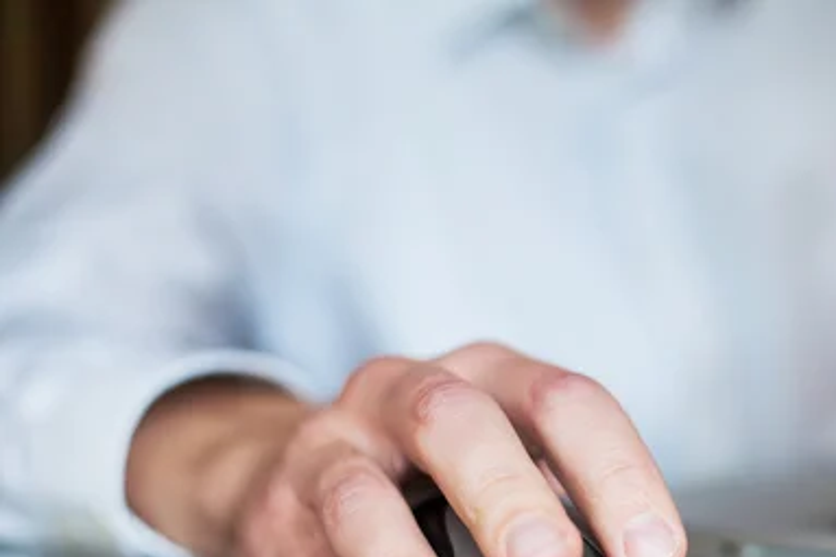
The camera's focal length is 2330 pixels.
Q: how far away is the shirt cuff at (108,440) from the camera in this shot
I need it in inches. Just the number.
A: 30.9
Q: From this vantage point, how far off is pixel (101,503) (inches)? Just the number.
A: 31.0
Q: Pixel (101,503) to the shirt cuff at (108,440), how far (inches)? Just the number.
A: 0.9
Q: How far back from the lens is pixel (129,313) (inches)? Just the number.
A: 37.5
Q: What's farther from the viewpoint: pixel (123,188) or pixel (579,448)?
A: pixel (123,188)
